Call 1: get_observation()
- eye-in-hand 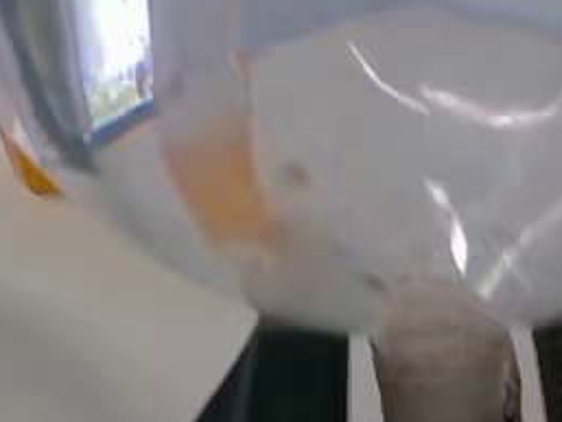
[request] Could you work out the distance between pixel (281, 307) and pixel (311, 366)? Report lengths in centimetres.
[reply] 0.9
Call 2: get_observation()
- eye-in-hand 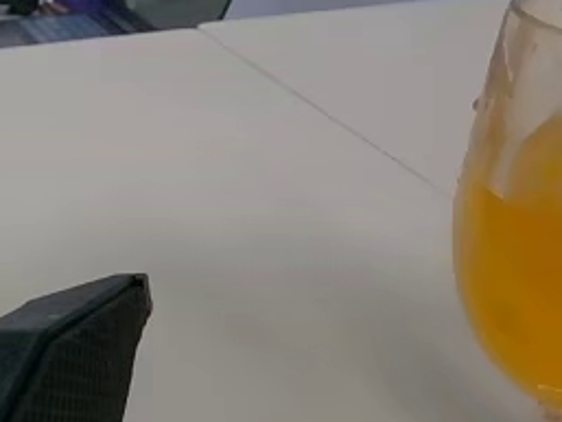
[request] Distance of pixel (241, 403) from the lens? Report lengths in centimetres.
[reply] 31.9
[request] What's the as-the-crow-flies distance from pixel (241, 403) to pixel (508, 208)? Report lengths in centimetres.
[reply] 16.8
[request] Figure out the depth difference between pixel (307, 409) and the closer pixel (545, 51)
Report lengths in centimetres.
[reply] 14.4
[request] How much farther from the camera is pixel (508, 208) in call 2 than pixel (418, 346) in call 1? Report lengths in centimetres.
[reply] 10.9
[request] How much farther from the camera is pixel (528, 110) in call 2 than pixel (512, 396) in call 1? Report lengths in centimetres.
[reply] 10.2
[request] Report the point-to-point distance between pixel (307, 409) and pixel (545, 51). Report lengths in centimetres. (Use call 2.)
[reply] 18.4
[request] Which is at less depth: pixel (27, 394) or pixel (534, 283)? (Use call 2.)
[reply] pixel (27, 394)
